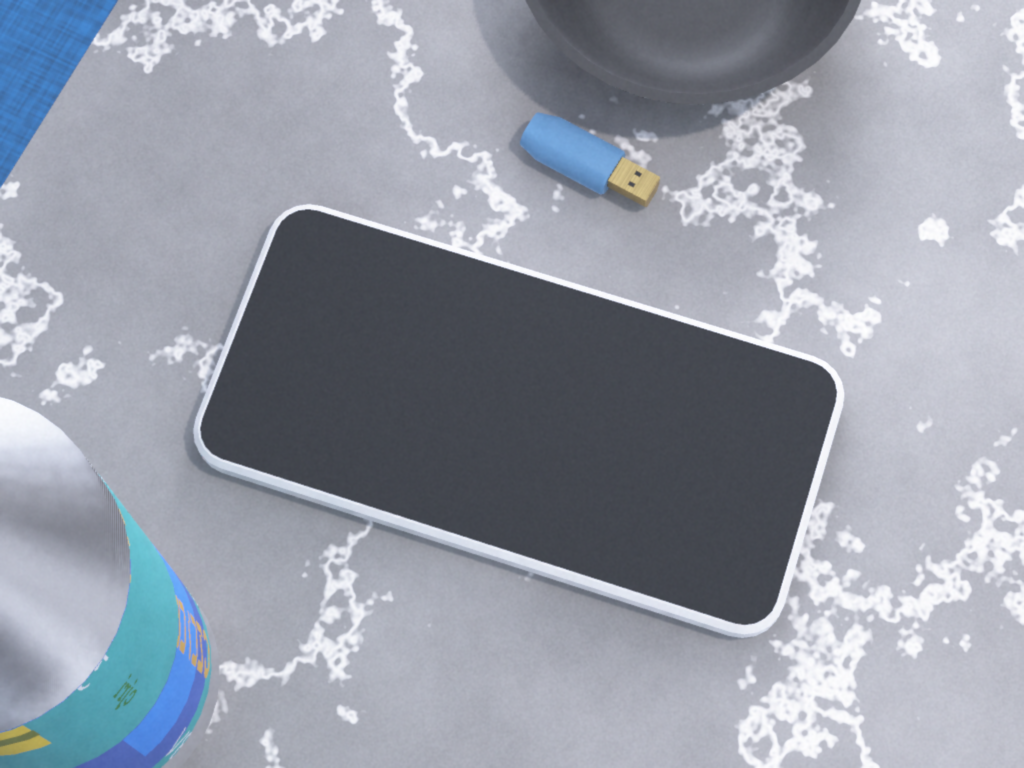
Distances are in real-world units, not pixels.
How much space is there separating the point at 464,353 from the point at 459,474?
3.3 centimetres

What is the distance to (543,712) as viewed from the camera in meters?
0.517

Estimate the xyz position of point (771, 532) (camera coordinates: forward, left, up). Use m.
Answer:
(0.522, -0.066, -0.038)

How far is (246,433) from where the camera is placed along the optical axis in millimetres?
532

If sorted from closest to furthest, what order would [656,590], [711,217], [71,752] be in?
[71,752]
[656,590]
[711,217]

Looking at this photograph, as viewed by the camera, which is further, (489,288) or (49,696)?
(489,288)

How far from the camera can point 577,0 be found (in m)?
0.570

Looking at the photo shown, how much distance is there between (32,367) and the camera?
0.546 m

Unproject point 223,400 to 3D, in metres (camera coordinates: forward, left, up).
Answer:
(0.534, 0.075, -0.004)

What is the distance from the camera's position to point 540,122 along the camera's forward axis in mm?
556

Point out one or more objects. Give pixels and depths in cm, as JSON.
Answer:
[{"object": "plug", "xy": [587, 159], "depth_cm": 55.2}]

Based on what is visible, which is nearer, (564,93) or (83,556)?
(83,556)

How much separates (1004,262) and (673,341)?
0.094 m

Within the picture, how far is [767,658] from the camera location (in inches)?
20.50

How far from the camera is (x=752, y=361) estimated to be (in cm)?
53.6

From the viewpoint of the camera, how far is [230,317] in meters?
0.550

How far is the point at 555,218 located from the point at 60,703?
217mm

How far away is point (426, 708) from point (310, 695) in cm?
3.0
